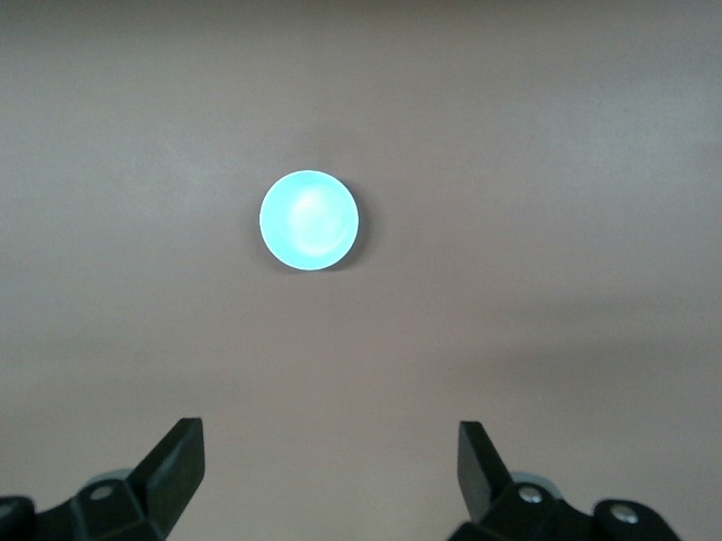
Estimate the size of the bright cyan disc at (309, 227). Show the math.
Real size ~ 12.1 cm
Edges: (309, 170), (309, 269)
Size in the image = 269 - 170 = 99 px
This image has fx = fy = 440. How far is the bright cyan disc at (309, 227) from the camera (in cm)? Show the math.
Distance from the camera = focal length * real size / size in the image = 440 * 12.1 / 99 = 53.8 cm
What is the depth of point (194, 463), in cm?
14.3
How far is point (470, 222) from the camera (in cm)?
56.2
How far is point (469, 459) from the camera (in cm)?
13.1
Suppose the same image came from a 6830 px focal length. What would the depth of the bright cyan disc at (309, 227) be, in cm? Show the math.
Distance from the camera = focal length * real size / size in the image = 6830 * 12.1 / 99 = 834.8 cm
